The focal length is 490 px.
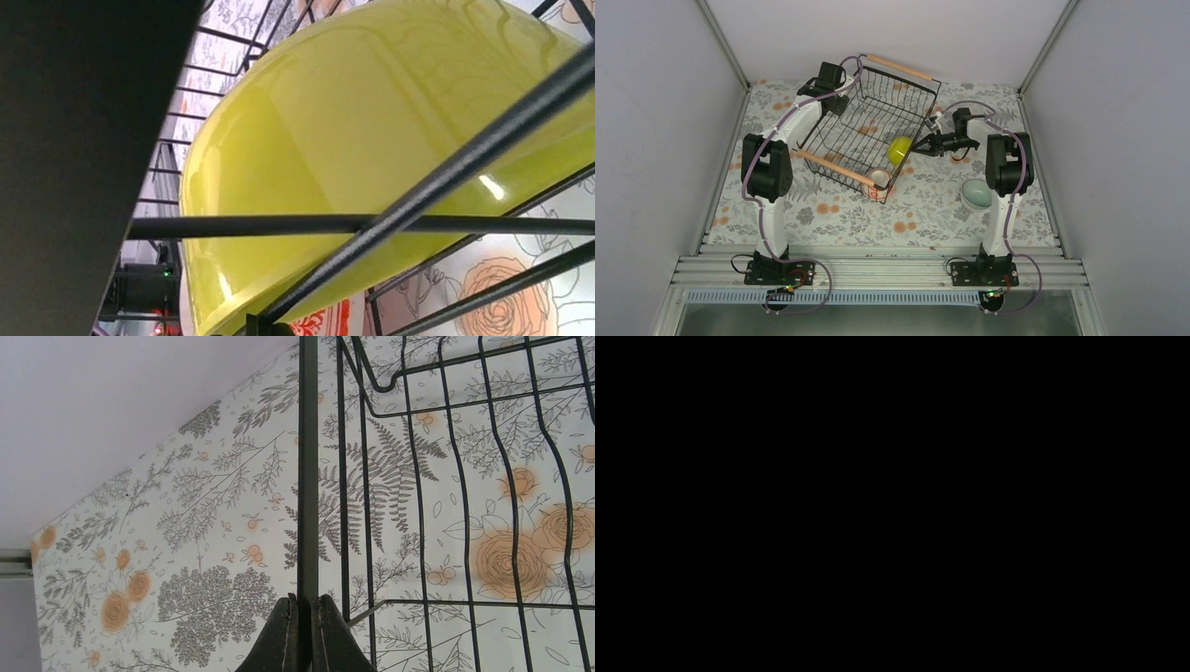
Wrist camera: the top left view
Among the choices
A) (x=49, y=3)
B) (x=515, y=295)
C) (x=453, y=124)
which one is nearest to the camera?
(x=49, y=3)

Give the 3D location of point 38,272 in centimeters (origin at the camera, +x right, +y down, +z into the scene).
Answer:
(-3.1, 1.3, 5.4)

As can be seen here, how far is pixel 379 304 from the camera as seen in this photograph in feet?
0.79

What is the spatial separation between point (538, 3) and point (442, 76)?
4.98 inches

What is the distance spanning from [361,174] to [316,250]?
13 mm

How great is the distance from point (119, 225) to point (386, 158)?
0.04 m

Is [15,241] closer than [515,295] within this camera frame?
Yes

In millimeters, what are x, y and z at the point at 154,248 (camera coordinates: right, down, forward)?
(-203, 114, 659)

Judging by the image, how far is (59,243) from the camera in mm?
50

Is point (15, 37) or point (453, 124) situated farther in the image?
point (453, 124)

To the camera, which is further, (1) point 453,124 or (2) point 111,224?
(1) point 453,124

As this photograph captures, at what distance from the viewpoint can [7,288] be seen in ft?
0.18

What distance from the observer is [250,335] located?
0.274 ft

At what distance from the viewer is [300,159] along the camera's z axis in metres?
0.08

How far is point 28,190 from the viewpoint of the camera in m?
0.04

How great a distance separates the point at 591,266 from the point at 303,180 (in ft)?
0.39

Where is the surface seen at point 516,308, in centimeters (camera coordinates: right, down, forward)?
(7.4, 4.8, 17.5)

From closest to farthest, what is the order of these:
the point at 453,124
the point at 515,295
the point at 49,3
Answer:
1. the point at 49,3
2. the point at 453,124
3. the point at 515,295

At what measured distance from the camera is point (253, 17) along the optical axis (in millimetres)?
474

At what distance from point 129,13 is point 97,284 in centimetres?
3.8

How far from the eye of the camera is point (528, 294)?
0.563 ft

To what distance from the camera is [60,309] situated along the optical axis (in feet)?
0.20
